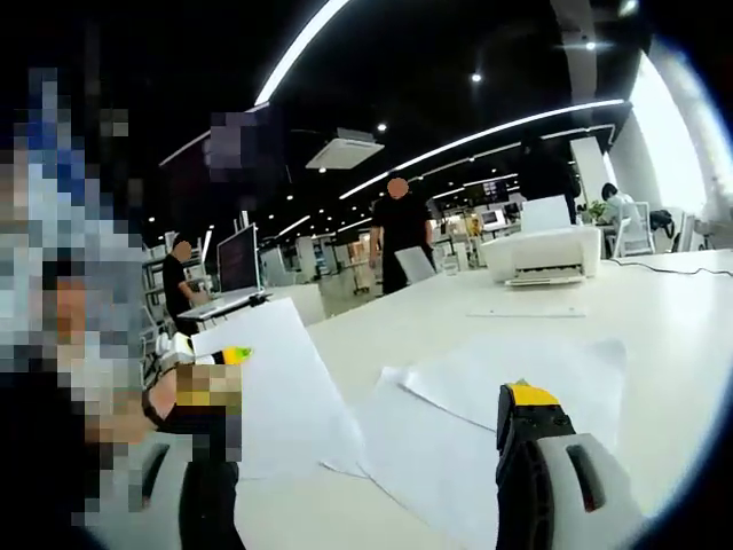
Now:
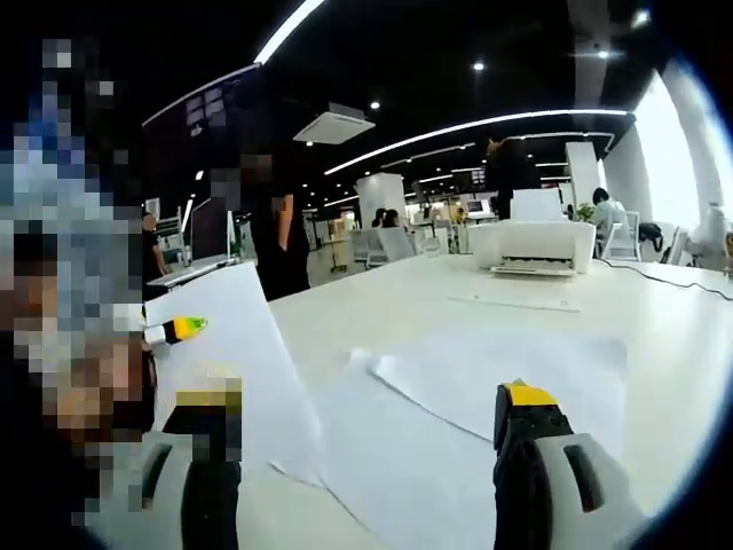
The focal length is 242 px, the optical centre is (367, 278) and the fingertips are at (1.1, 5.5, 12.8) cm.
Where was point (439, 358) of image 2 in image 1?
[460, 369]
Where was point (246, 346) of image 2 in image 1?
[291, 369]
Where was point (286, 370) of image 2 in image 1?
[327, 388]
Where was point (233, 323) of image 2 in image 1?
[276, 350]
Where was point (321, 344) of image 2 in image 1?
[356, 364]
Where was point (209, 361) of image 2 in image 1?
[257, 385]
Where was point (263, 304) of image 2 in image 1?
[302, 331]
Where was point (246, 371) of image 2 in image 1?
[292, 390]
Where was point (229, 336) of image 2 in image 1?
[274, 361]
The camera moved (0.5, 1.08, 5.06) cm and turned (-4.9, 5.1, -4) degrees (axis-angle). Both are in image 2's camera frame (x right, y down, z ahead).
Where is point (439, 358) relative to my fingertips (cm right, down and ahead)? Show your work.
In image 1: (460, 369)
Lens distortion: too large to triangulate
Estimated depth ≈ 28.9 cm
Right of the camera ≈ 9.3 cm
Down from the camera ≈ 10.3 cm
From the fingertips = (right, down, depth) - fingertips = (9.3, 10.3, 28.9) - (1.1, 5.5, 12.8) = (8.2, 4.8, 16.1) cm
Between the fingers? no
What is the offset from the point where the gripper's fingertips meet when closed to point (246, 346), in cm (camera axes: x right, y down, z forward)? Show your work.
In image 1: (291, 369)
Lens distortion: too large to triangulate
Estimated depth ≈ 27.3 cm
Right of the camera ≈ -15.4 cm
Down from the camera ≈ 8.8 cm
From the fingertips = (right, down, depth) - fingertips = (-15.4, 8.8, 27.3) - (1.1, 5.5, 12.8) = (-16.5, 3.3, 14.5) cm
Between the fingers? no
